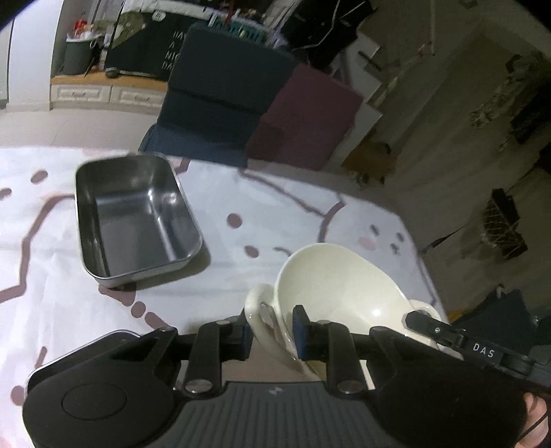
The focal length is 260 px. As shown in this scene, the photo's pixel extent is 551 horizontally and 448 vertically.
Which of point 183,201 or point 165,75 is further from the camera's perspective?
point 165,75

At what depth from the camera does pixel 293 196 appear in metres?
0.383

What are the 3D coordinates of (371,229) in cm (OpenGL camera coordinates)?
(17.4, 3.9, -44.2)

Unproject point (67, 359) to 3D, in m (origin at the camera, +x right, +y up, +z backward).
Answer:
(-0.135, -0.070, -0.115)

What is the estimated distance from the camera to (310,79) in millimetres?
1363

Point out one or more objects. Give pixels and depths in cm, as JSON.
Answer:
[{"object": "cream bowl", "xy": [339, 287], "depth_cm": 20.7}]

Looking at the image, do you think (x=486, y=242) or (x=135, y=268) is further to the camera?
(x=486, y=242)

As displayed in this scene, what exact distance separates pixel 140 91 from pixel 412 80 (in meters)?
2.258

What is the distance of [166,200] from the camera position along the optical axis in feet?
0.826

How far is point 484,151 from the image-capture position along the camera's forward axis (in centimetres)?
157.9

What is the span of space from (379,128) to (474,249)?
1.583m

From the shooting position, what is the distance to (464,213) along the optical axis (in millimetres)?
1838

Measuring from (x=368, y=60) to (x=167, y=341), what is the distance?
2.080 metres

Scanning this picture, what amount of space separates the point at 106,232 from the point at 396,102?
2676 mm

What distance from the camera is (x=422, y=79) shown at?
173.6cm

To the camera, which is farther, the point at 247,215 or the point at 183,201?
the point at 247,215

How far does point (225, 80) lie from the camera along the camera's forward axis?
2.388 ft

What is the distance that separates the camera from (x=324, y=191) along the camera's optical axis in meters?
0.435
